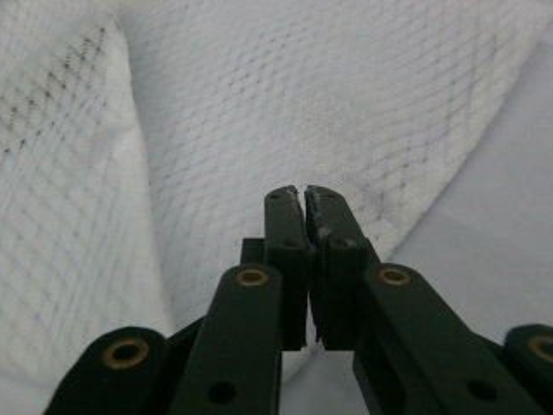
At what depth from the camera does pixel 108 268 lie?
0.11 m

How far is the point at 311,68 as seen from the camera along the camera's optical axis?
0.16 meters

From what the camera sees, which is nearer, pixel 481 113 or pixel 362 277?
pixel 362 277

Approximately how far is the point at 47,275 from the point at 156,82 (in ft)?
0.33

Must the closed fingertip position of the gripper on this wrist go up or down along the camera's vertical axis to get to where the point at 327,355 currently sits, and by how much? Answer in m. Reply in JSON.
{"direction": "down", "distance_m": 0.038}

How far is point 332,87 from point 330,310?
0.347 ft

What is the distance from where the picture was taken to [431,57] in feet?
0.49

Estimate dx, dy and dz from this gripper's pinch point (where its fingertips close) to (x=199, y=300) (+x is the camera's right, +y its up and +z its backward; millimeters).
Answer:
(-33, -22, -2)

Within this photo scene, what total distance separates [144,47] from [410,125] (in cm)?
13.4

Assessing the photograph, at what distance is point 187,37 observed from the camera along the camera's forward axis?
0.18 metres

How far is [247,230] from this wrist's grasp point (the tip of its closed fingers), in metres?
0.02

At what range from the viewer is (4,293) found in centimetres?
11.6

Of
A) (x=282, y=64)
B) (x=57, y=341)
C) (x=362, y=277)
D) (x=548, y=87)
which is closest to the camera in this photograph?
(x=362, y=277)

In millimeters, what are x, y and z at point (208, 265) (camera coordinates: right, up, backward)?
(-24, -20, -130)

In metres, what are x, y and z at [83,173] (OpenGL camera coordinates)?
(-0.069, 0.012, -0.135)

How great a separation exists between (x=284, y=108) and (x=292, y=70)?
0.02 metres

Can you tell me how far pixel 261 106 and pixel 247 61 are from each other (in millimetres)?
27

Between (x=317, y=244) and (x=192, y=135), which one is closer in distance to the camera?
(x=317, y=244)

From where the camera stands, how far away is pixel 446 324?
0.190 ft

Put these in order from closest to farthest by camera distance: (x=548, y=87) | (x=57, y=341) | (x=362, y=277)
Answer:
(x=362, y=277) < (x=57, y=341) < (x=548, y=87)

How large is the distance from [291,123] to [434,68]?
0.06 metres

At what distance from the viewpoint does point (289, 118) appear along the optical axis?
15.2 cm

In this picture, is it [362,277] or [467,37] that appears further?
[467,37]

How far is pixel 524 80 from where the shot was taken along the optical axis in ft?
0.45

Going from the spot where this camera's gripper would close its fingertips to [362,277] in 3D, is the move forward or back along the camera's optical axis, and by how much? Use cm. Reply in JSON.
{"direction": "back", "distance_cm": 4.1}

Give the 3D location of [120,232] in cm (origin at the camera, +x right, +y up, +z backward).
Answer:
(-4.9, -0.8, -11.8)

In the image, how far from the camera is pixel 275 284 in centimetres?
6.7
